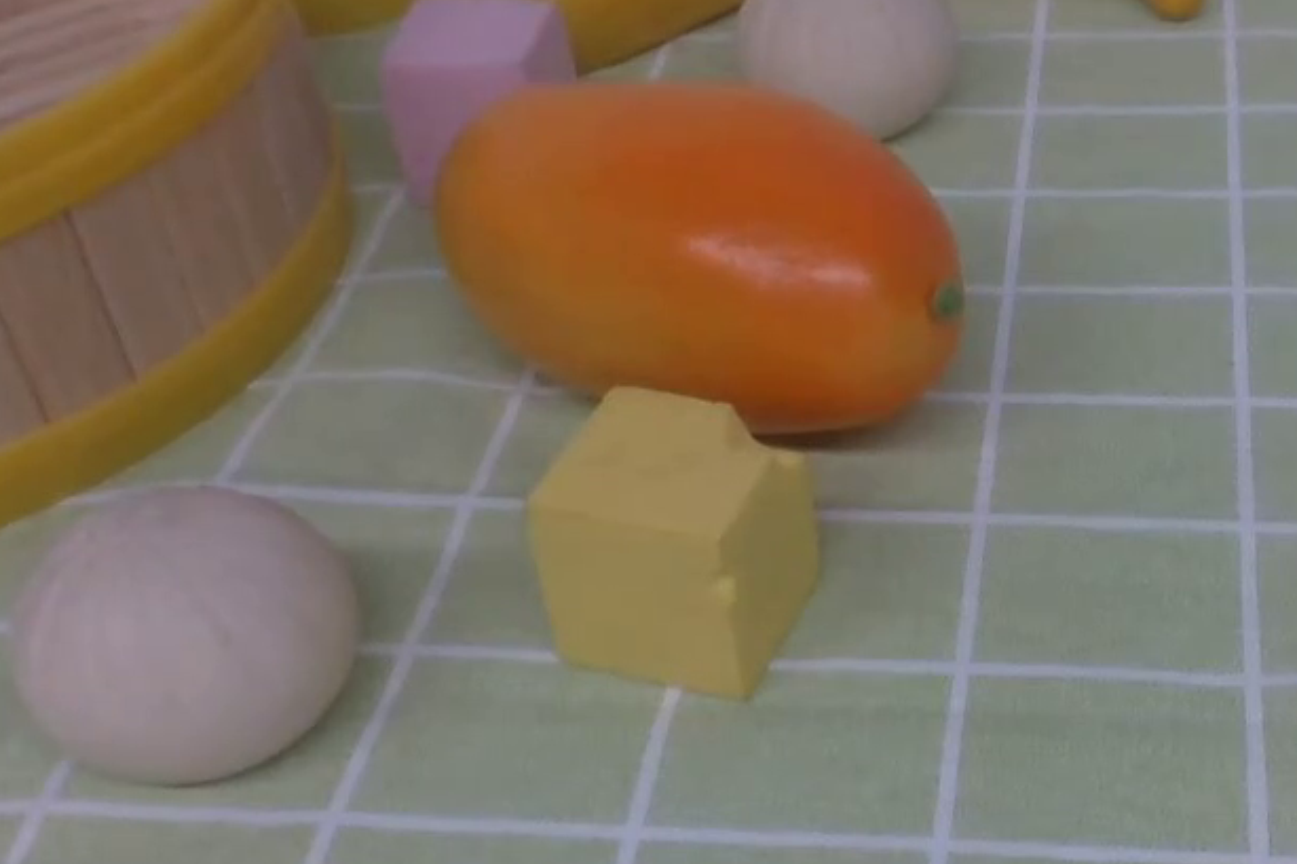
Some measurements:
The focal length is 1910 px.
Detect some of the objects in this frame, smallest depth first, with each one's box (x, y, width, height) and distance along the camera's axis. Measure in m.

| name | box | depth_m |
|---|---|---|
| white round object | [11, 486, 350, 300] | 0.294 |
| yellow block | [528, 389, 292, 310] | 0.300 |
| orange papaya | [433, 80, 534, 355] | 0.336 |

